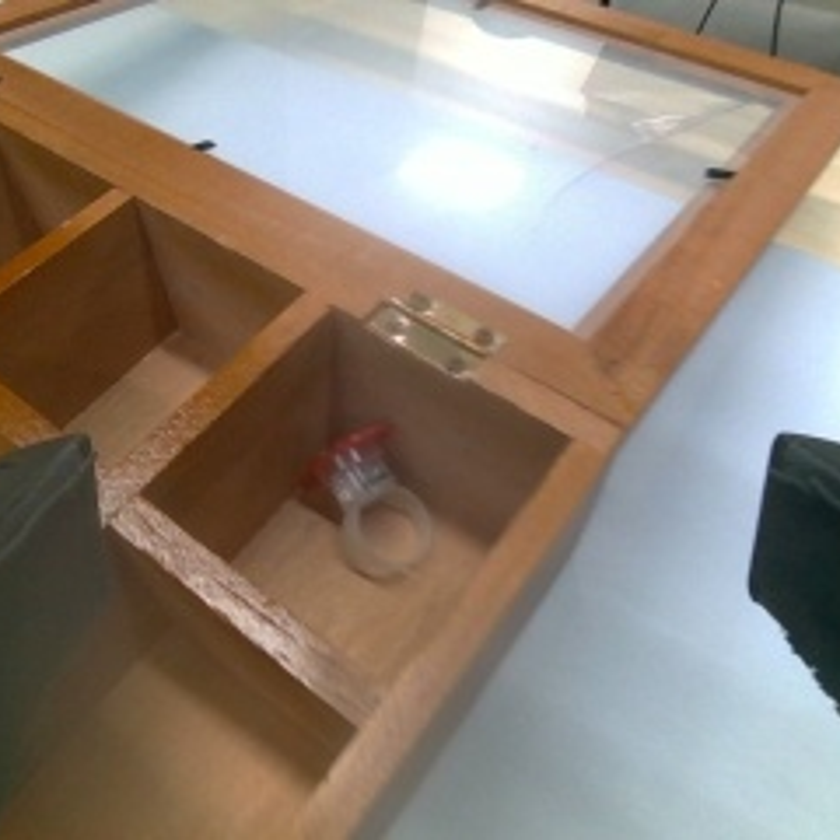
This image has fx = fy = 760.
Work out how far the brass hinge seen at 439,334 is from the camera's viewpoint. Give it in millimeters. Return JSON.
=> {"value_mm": 155}
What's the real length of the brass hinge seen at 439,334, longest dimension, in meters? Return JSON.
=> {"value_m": 0.025}
